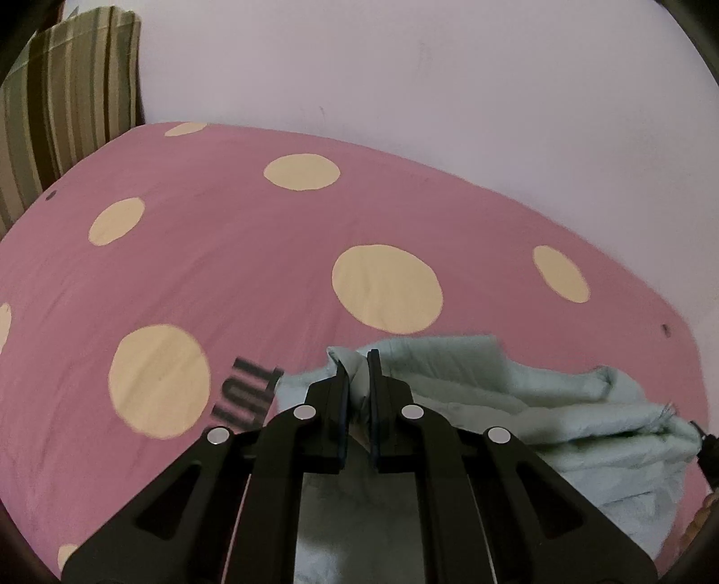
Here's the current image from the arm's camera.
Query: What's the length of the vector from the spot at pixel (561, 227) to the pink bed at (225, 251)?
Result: Roughly 52.5 centimetres.
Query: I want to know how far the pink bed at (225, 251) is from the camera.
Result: Roughly 25.8 centimetres.
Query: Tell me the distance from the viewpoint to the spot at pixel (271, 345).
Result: Roughly 20.8 centimetres.
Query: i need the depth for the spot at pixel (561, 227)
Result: Roughly 39.4 centimetres.
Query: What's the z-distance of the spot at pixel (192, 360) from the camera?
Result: Roughly 18.8 centimetres.
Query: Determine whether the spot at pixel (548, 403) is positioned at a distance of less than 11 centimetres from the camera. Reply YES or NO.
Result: NO.
